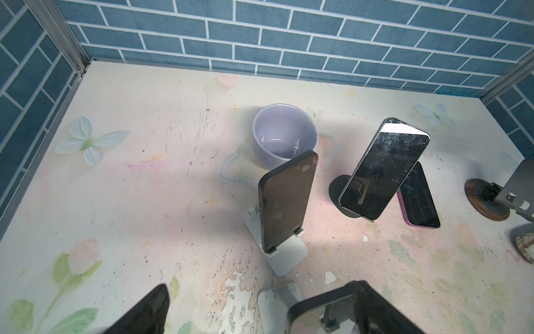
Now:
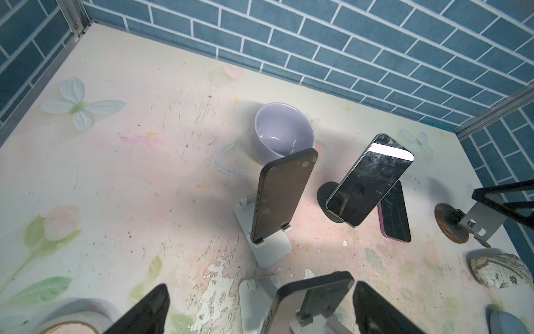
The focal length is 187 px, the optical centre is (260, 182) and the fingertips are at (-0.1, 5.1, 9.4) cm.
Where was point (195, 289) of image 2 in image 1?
[215, 306]
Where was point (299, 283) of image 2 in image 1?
[310, 301]
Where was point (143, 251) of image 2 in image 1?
[161, 274]
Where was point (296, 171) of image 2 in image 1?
[296, 177]
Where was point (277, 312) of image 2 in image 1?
[291, 332]
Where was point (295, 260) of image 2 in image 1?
[313, 264]
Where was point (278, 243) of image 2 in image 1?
[292, 248]
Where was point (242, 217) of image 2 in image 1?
[252, 227]
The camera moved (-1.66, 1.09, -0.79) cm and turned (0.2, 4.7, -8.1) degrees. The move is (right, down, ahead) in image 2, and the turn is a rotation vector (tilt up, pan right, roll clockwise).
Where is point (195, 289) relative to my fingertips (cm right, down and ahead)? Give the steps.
Same point in image 1: (215, 306)
Lens distortion: small
With the camera's turn undone = (215, 306) rotated by (-0.2, -4.7, 8.1) degrees = (181, 301)
Shift in x = 181 - 195 = -14 px
Pixels from centre = 181 - 260 = -79 px
Depth = (focal length × move right - pixels from centre × move ahead) / shift = (187 × (-1.66) - (-79) × (-0.79)) / (-14) = (-310.42 - 62.41) / (-14) = -372.83 / (-14) = 26.6 cm
Right of the camera ≈ -9.0 cm
Down from the camera ≈ 14.1 cm
Offset = (right, down, depth) - fingertips = (-9.0, 14.1, 26.6) - (-0.1, 5.1, 9.4) = (-8.9, 9.0, 17.2) cm
Between the fingers? no
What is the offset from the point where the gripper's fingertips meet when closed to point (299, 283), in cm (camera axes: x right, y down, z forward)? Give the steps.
Same point in image 1: (310, 301)
Lens distortion: small
With the camera's turn undone = (310, 301) rotated by (-0.2, -4.7, 8.1) degrees = (277, 305)
Shift in x = 277 - 299 = -22 px
Pixels from centre = 277 - 260 = 17 px
Depth = (focal length × move right - pixels from centre × move ahead) / shift = (187 × (-1.66) - 17 × (-0.79)) / (-22) = (-310.42 - (-13.43)) / (-22) = -296.99 / (-22) = 13.5 cm
Right of the camera ≈ 2.9 cm
Down from the camera ≈ 6.8 cm
Offset = (right, down, depth) - fingertips = (2.9, 6.8, 13.5) - (-0.1, 5.1, 9.4) = (3.0, 1.7, 4.1) cm
Between the fingers? no
